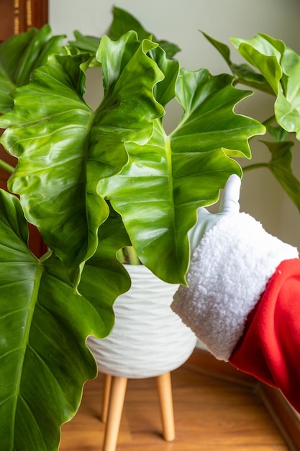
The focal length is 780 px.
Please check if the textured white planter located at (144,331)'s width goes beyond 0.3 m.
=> No.
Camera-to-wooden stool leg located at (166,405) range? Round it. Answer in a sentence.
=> The wooden stool leg located at (166,405) sits about 1.4 m away.
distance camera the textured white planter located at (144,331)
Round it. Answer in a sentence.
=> It's roughly 1.2 m from the lens.
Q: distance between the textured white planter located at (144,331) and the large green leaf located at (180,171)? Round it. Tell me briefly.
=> approx 0.4 m
